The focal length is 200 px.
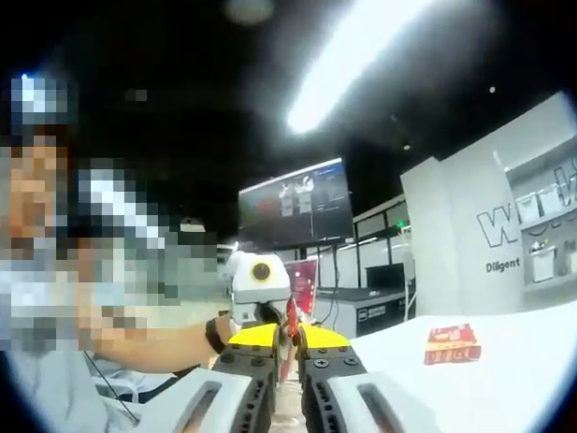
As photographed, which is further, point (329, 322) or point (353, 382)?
point (329, 322)

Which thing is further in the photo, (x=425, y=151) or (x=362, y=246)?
(x=362, y=246)

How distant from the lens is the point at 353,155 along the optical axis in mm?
2651

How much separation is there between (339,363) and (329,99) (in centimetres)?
188.1

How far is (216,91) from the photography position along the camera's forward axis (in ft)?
5.377

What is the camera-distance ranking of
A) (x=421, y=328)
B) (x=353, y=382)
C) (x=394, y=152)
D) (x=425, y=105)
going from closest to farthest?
1. (x=353, y=382)
2. (x=421, y=328)
3. (x=425, y=105)
4. (x=394, y=152)

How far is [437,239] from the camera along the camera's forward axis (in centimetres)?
211.3

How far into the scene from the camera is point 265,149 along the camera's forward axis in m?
2.560

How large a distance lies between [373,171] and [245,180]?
6.958ft

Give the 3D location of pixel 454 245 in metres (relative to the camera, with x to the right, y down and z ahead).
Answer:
(2.156, 0.321, 1.870)

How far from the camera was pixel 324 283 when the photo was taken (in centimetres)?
565.4

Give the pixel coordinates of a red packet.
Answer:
[454, 345]

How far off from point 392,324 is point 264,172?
293.4cm

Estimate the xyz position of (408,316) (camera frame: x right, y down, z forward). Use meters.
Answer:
(1.678, 1.358, 2.126)

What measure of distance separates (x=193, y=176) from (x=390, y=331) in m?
3.322

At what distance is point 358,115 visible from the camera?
6.390ft

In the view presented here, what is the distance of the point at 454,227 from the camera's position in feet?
6.299

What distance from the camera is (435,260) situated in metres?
2.082
